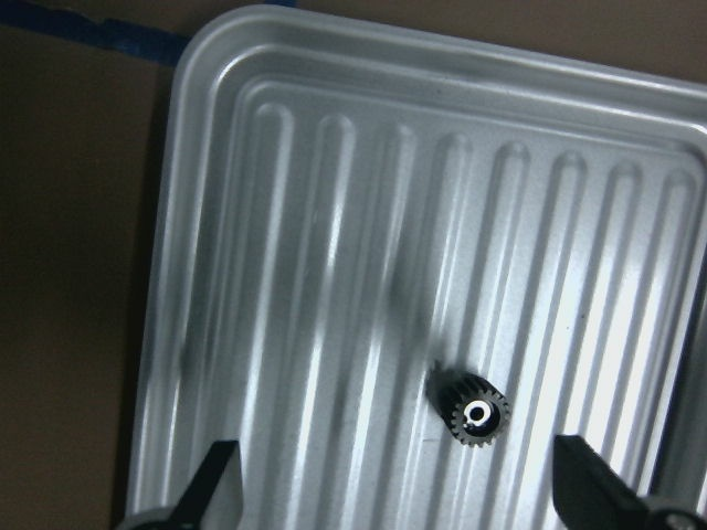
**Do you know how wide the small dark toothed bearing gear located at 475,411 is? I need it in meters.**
About 0.024 meters across.

